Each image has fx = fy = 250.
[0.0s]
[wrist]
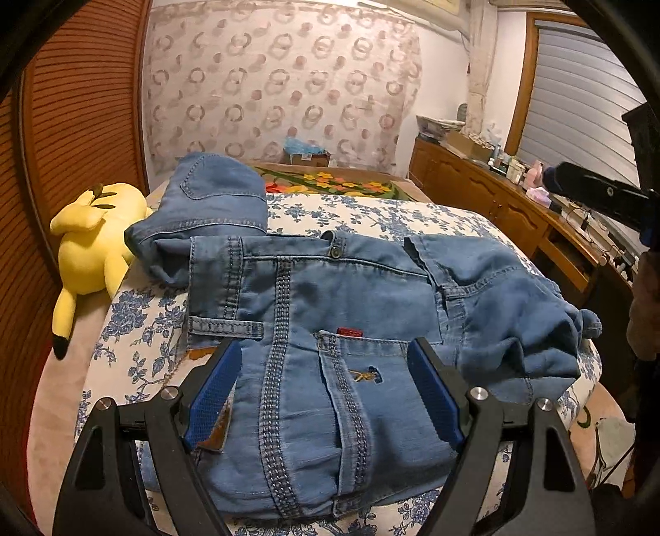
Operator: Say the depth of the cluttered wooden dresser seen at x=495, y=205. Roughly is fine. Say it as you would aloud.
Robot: One hundred thirty-four centimetres.
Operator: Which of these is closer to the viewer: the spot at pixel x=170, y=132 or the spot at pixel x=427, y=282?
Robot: The spot at pixel x=427, y=282.
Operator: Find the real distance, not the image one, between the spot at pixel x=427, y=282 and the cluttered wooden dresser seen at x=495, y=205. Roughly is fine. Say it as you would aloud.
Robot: One hundred fifty-eight centimetres.
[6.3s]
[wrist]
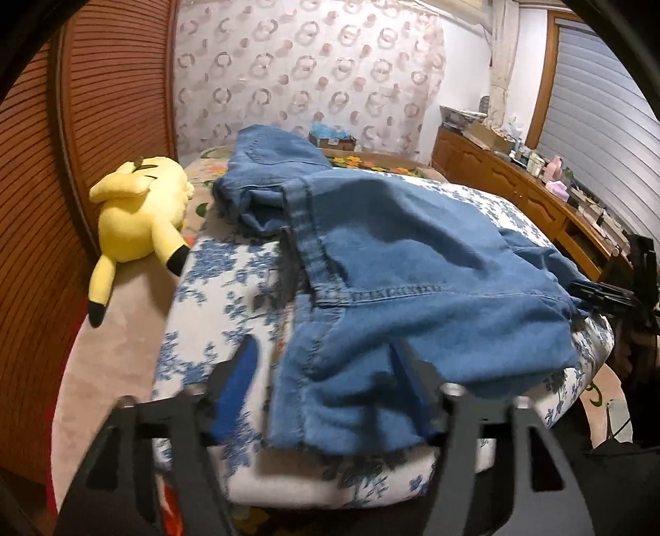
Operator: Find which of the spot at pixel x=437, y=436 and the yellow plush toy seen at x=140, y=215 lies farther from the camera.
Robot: The yellow plush toy seen at x=140, y=215.
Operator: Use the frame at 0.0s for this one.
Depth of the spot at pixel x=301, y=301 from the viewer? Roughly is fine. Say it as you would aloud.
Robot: Nineteen centimetres.
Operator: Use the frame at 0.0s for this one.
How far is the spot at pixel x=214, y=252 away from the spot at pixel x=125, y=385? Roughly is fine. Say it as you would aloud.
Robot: Fourteen centimetres.
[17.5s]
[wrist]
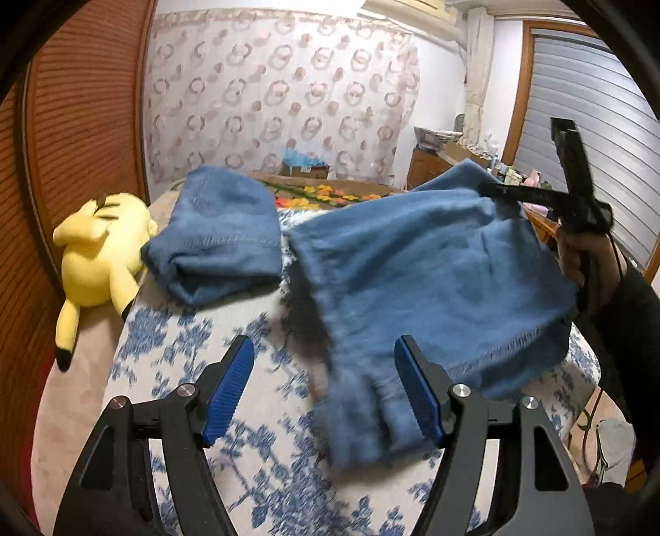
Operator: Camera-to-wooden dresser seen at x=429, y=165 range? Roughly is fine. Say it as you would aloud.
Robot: One hundred ninety-seven centimetres.
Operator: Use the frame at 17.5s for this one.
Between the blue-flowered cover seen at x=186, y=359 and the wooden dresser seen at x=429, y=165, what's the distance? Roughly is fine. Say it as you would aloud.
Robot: Two hundred thirty-four centimetres.
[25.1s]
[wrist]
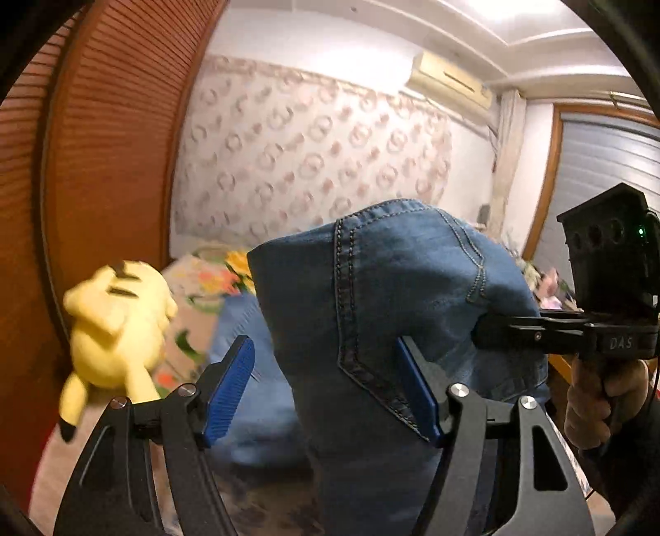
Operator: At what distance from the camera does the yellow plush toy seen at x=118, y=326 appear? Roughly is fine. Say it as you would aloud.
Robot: Thirty-seven centimetres.
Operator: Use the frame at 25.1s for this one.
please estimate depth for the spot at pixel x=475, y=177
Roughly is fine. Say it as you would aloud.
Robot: Two hundred seven centimetres.
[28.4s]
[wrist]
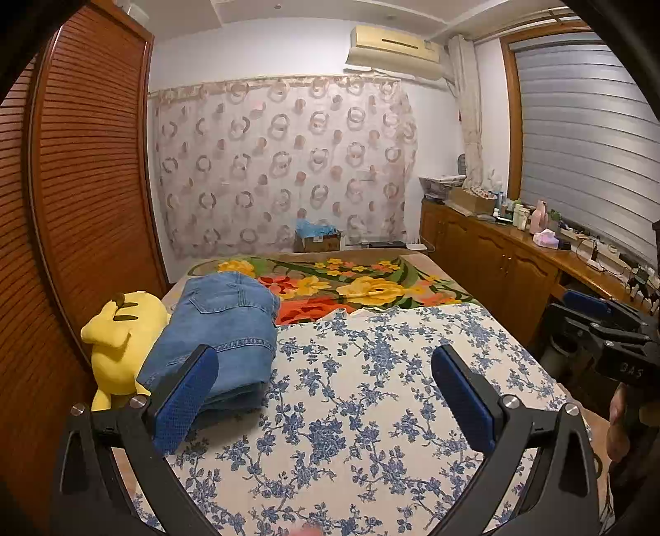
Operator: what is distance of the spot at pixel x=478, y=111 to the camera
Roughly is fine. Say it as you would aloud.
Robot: One hundred fifty-eight centimetres.
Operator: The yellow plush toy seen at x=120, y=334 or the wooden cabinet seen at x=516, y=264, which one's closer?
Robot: The yellow plush toy.
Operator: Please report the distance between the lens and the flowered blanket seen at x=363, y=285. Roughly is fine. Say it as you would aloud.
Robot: One hundred twenty-two centimetres.
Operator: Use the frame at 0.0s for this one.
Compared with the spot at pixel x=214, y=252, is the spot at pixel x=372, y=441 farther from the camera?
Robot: Nope.
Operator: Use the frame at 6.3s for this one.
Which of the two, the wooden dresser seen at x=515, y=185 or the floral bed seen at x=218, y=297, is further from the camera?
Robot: The wooden dresser.
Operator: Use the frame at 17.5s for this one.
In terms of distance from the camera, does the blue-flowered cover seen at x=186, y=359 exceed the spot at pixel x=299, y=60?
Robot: Nope.
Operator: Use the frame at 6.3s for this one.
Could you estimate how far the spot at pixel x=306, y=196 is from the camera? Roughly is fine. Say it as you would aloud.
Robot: Eighteen centimetres.
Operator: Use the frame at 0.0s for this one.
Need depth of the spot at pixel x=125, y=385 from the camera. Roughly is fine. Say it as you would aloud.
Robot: Fifteen centimetres.
